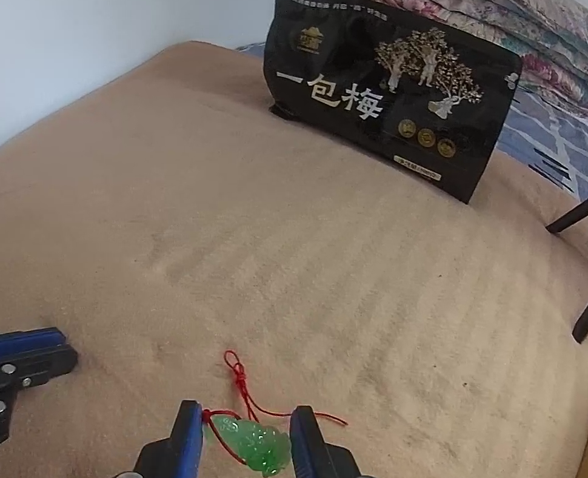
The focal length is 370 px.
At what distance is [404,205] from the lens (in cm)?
30.5

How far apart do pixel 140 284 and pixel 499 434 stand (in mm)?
238

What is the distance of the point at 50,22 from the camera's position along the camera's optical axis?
1.078ft

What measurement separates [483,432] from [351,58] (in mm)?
313

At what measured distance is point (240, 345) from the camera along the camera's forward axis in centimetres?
19.6

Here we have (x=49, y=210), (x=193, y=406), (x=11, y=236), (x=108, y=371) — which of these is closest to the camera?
(x=193, y=406)

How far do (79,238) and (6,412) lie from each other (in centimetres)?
15.3

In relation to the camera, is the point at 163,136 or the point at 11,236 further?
the point at 163,136

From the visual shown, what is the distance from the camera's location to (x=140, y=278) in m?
0.220

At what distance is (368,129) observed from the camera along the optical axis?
342mm

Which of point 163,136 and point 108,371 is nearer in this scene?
point 108,371

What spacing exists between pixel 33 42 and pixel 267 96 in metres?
0.296

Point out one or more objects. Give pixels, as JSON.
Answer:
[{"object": "green jade pendant", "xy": [255, 443]}, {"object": "folded quilt", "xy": [499, 10]}]

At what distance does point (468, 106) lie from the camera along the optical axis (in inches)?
10.99

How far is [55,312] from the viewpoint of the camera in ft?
0.640

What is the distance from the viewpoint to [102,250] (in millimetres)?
235

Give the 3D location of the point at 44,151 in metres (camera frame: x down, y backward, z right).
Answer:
(-0.107, -0.324, -0.255)

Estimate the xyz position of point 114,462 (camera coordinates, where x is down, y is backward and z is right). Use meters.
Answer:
(0.105, -0.140, -0.085)
